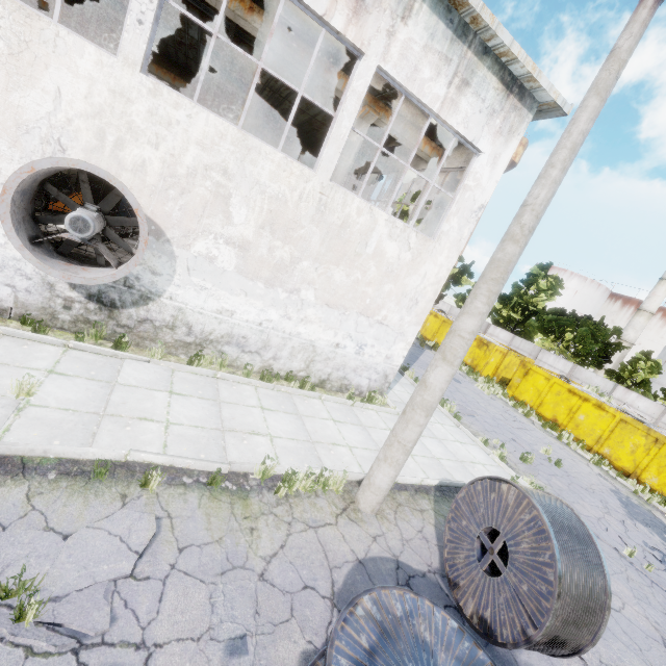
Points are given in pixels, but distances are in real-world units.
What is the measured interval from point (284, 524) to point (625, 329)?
60675 mm

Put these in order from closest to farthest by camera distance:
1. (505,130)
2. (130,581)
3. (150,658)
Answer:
(150,658) → (130,581) → (505,130)

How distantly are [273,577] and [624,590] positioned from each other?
8212mm

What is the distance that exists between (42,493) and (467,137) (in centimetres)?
1113

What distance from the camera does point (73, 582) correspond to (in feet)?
10.9

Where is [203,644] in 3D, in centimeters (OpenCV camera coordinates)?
(-129, 310, 332)

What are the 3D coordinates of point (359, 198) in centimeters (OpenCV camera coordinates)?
(68, -348, 859)

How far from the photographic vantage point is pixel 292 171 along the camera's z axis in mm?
7633

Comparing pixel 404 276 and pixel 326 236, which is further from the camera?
pixel 404 276

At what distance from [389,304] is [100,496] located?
315 inches

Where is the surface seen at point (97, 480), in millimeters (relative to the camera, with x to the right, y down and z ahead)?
(-3133, 1957, 4426)

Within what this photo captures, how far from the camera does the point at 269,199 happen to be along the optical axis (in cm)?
768

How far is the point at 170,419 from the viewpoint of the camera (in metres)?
6.10

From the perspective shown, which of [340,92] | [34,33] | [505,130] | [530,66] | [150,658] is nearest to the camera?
[150,658]

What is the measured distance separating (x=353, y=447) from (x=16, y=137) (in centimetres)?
887

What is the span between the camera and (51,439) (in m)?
4.69

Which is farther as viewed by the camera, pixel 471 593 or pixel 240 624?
pixel 471 593

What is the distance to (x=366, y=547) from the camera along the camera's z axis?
533cm

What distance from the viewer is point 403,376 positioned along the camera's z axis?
619 inches

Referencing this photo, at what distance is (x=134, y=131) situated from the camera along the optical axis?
6.37m

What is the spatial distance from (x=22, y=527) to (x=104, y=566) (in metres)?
0.99

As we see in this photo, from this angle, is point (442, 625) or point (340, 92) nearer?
point (442, 625)

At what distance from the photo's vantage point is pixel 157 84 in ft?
20.4
